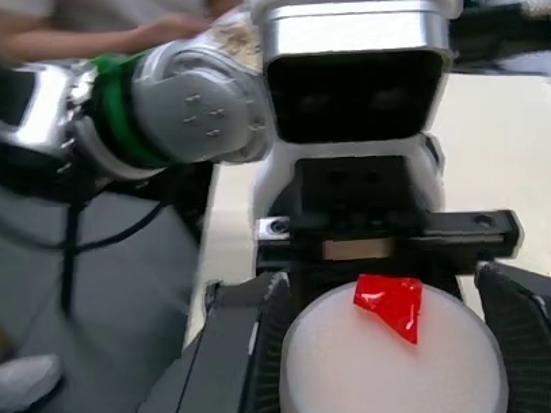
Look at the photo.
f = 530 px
What's the depth of the spot at pixel x=413, y=381 in this frame, in inches? Tell me briefly.

3.2 inches from the camera.

how far away is the wide white cap at pixel x=390, y=387 from the camera in this shot
(in inches) Answer in a sentence.

It's roughly 3.2 inches from the lens.

Kindly provide the distance between the wide white cap at pixel x=390, y=387 and the spot at pixel x=387, y=163. (in inches) Tell me briefly.

About 3.2 inches apart.

Give an estimate of the distance between the spot at pixel x=180, y=58 and the spot at pixel x=443, y=324. (in inches) Tell me briefly.

approx 7.6 inches

quick q: the spot at pixel x=215, y=159 farther from cam than the spot at pixel x=280, y=48?

yes

